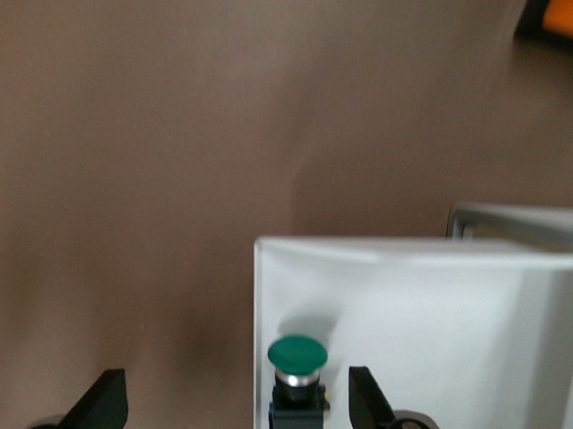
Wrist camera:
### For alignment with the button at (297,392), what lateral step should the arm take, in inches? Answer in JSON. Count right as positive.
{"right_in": 1.3}

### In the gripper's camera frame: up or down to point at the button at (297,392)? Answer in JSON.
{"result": "down"}

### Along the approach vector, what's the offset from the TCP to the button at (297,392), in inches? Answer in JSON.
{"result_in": 2.2}

